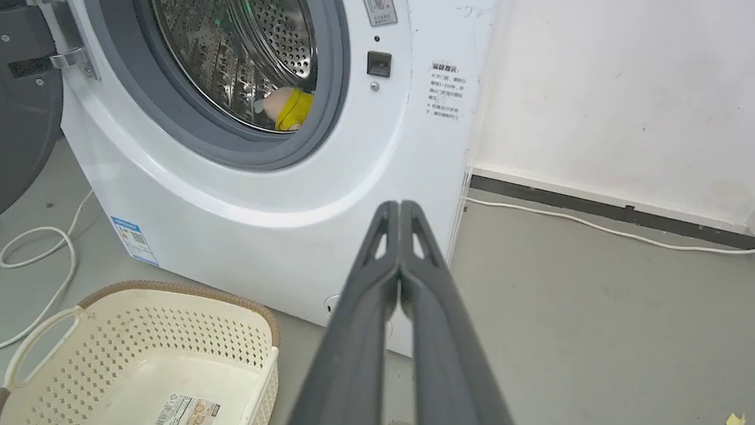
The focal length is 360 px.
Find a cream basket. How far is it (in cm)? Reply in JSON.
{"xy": [153, 382], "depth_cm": 54.9}
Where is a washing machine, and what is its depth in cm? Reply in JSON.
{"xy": [127, 37], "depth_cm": 44.6}
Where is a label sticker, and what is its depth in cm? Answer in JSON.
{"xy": [186, 419], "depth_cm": 51.0}
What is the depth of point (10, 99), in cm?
41.0
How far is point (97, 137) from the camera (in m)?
0.516
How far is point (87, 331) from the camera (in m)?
0.492
